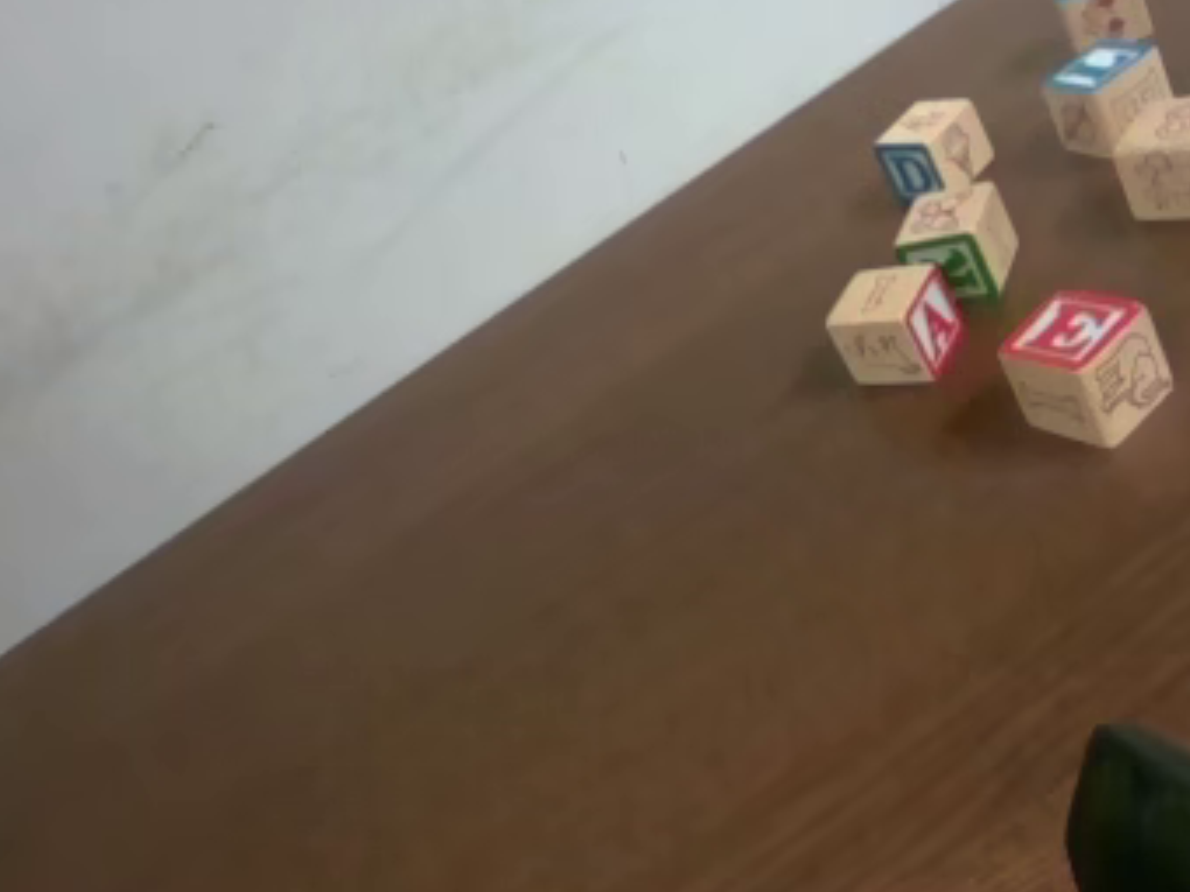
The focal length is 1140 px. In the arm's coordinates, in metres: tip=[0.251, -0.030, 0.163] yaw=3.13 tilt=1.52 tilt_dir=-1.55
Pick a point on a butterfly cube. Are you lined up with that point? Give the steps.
Butterfly cube: pixel (1086, 358)
Going straight down, the gripper lands: below the picture
Offset right in the picture: about 0.095 m
Offset up in the picture: about 0.208 m
Picture right, in the arm's axes = (cos(yaw), sin(yaw)) = (cos(3.13), sin(3.13)) = (-1.000, 0.012)
Picture up, in the arm's axes = (-sin(yaw), cos(yaw)) = (-0.012, -1.000)
Move = offset right * picture right + offset up * picture up = 0.095 * (-1.000, 0.012) + 0.208 * (-0.012, -1.000) = (-0.097, -0.207) m
Goal = tip + move = (0.251, -0.030) + (-0.097, -0.207) = (0.154, -0.237) m
Length of the move = sqrt((-0.097)^2 + (-0.207)^2) = 0.229 m
Lined up (within 0.02 m)? 0.229 >= 0.02, so no
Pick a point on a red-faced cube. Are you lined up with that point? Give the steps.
Red-faced cube: pixel (890, 323)
Going straight down, the gripper lands: below the picture
Offset right in the picture: about 0.056 m
Offset up in the picture: about 0.273 m
Picture right, in the arm's axes = (cos(yaw), sin(yaw)) = (cos(3.13), sin(3.13)) = (-1.000, 0.012)
Picture up, in the arm's axes = (-sin(yaw), cos(yaw)) = (-0.012, -1.000)
Move = offset right * picture right + offset up * picture up = 0.056 * (-1.000, 0.012) + 0.273 * (-0.012, -1.000) = (-0.059, -0.272) m
Goal = tip + move = (0.251, -0.030) + (-0.059, -0.272) = (0.192, -0.302) m
Length of the move = sqrt((-0.059)^2 + (-0.272)^2) = 0.278 m
Lined up (within 0.02 m)? 0.278 >= 0.02, so no
